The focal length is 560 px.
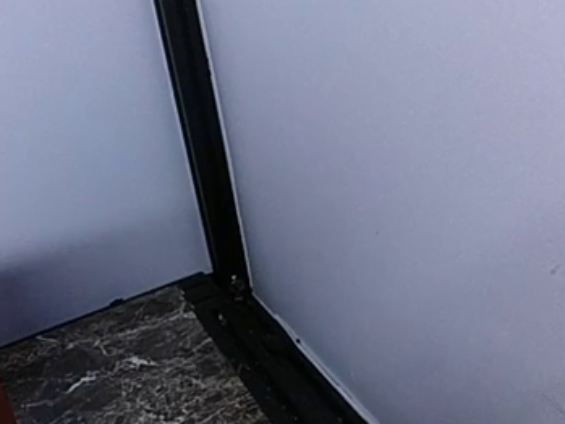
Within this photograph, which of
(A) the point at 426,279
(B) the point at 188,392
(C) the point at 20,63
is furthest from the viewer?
(C) the point at 20,63

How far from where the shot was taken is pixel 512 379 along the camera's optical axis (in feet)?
0.79

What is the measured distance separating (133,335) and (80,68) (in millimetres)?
240

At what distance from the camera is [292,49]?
344 millimetres

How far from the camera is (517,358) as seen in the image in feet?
0.77

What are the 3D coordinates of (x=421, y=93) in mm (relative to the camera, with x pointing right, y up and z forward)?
(64, 55, 248)

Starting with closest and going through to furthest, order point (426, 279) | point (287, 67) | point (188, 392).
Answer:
point (426, 279) < point (287, 67) < point (188, 392)

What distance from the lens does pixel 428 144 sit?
0.26m

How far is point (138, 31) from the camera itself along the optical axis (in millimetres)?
472

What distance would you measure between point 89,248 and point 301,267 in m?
0.21

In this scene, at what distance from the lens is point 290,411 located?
1.209ft

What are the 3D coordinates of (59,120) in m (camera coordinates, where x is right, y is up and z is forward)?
(-0.196, 0.085, 0.462)

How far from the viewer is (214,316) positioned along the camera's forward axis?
19.01 inches

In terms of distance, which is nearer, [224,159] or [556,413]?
[556,413]

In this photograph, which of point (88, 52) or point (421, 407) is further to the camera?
point (88, 52)

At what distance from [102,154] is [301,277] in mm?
215

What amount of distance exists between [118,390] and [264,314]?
16.1 cm

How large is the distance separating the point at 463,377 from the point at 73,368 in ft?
1.02

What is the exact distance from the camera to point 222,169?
52.1cm

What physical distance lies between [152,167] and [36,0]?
0.19 m

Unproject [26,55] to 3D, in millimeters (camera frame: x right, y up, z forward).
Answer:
(-215, 139, 430)

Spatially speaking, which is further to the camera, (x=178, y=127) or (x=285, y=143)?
(x=178, y=127)

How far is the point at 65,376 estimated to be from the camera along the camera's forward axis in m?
0.41
